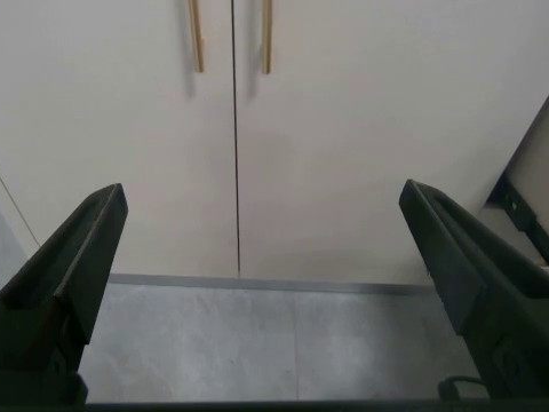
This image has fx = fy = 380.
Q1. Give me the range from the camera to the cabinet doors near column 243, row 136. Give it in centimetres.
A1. 52.4 centimetres

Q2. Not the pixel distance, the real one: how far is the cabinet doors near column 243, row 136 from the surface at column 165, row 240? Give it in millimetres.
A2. 264 millimetres

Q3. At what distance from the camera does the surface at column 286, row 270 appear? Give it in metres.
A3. 0.733 metres

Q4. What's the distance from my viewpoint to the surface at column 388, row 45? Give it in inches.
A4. 17.7 inches

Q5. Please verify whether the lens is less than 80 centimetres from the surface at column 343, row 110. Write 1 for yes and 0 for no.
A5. 1

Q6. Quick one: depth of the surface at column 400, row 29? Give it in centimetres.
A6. 43.9 centimetres

